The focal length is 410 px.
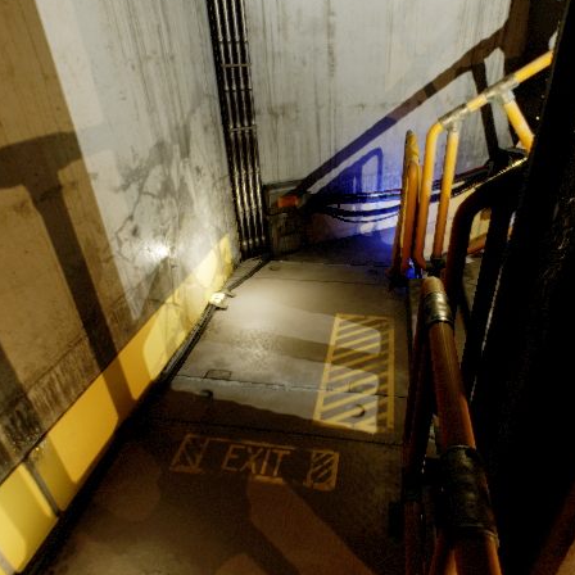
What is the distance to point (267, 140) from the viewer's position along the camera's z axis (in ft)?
14.5

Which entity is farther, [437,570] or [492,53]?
[492,53]

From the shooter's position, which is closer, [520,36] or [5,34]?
[5,34]

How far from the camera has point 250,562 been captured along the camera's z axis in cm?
202

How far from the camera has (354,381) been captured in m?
3.03

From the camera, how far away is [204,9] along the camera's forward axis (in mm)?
3631

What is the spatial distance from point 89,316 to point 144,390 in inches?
33.5

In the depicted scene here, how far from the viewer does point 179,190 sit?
3397mm

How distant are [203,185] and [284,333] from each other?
1531mm

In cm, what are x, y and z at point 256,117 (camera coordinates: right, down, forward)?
(-31, -175, 427)

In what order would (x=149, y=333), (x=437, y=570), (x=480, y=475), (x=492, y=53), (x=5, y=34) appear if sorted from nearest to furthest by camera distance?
(x=480, y=475) → (x=437, y=570) → (x=5, y=34) → (x=149, y=333) → (x=492, y=53)

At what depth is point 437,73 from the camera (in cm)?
479

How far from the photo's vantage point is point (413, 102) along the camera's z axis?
4.84 m

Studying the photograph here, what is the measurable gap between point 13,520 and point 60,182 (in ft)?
5.41

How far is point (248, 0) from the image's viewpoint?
3.78 metres

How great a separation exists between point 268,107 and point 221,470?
3451 millimetres

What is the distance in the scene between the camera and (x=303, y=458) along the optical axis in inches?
98.3

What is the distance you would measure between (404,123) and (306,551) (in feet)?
15.1

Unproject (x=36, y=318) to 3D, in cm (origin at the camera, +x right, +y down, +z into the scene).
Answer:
(-121, 15, 212)

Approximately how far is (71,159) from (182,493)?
6.29 feet

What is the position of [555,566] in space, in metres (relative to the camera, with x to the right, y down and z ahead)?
(0.75, 0.78, 1.09)

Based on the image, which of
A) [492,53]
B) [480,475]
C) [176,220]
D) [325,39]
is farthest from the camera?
[492,53]

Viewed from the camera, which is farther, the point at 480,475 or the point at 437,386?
the point at 437,386
